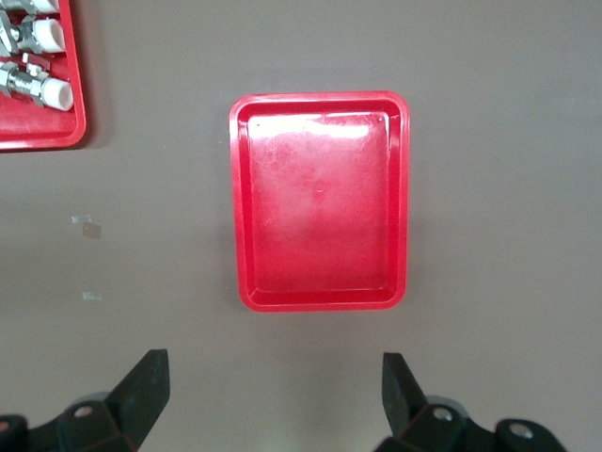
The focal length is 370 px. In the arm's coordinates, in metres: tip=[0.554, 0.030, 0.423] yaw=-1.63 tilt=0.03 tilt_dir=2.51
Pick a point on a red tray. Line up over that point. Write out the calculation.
Red tray: pixel (321, 159)
Going straight down, the gripper lands at: (298, 227)
Offset right in the picture ~ 0.038 m
Offset up in the picture ~ 0.107 m
Picture right, in the arm's axes = (cos(yaw), sin(yaw)) = (cos(-1.63), sin(-1.63)) = (-0.059, -0.998)
Picture up, in the arm's axes = (-sin(yaw), cos(yaw)) = (0.998, -0.059)
Move = offset right * picture right + offset up * picture up = 0.038 * (-0.059, -0.998) + 0.107 * (0.998, -0.059) = (0.105, -0.044) m
Target = tip + move = (0.554, 0.030) + (0.105, -0.044) = (0.659, -0.014) m
Length of the move = sqrt(0.105**2 + (-0.044)**2) = 0.114 m
Lined up to begin with (within 0.02 m)? 0.114 >= 0.02, so no
